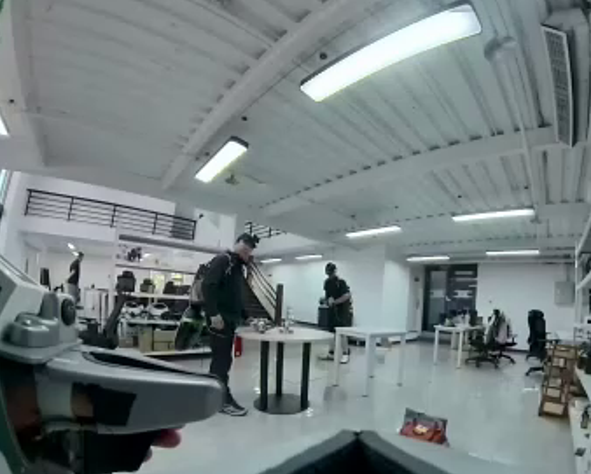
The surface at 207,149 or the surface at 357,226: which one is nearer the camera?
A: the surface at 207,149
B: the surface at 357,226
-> A: the surface at 207,149
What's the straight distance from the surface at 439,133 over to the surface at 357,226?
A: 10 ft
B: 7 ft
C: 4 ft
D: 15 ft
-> A: 10 ft
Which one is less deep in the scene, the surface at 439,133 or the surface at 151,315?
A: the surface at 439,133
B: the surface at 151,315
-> A: the surface at 439,133
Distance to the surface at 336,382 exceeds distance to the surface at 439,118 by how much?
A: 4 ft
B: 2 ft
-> B: 2 ft
